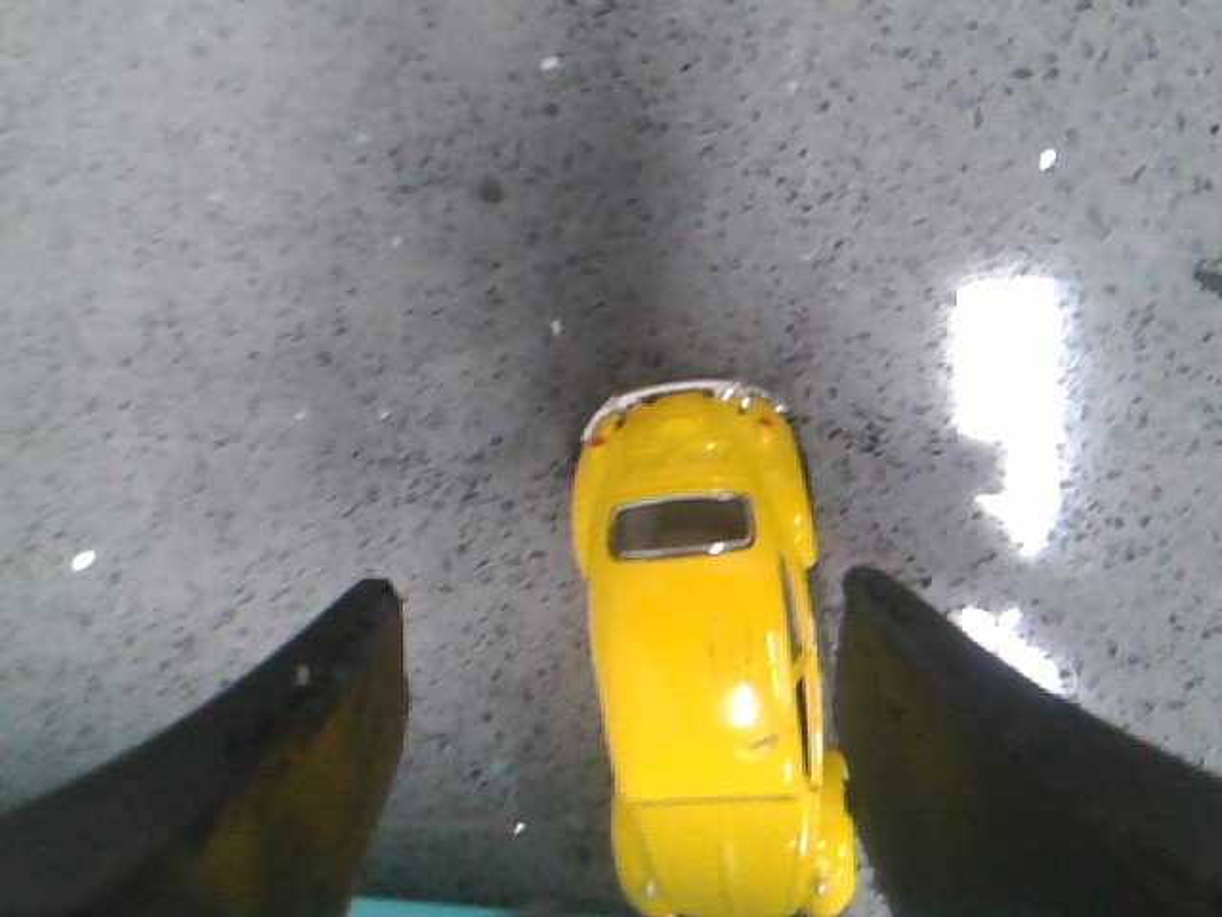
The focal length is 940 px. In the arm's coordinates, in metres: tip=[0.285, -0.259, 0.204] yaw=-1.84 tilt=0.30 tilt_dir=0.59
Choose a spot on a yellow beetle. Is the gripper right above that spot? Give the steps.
Yellow beetle: pixel (694, 524)
Spot straight below the gripper: (666, 573)
Offset right in the image: about 0.004 m
Offset up in the image: about 0.008 m
Image right, in the arm's axes = (cos(yaw), sin(yaw)) = (cos(-1.84), sin(-1.84)) = (-0.266, -0.964)
Image up, in the arm's axes = (-sin(yaw), cos(yaw)) = (0.964, -0.266)
Move = offset right * image right + offset up * image up = 0.004 * (-0.266, -0.964) + 0.008 * (0.964, -0.266) = (0.007, -0.006) m
New position = tip + move = (0.285, -0.259) + (0.007, -0.006) = (0.292, -0.265) m
Length of the move = sqrt(0.007^2 + (-0.006)^2) = 0.009 m
Lined up (within 0.02 m)? 0.009 < 0.02, so yes
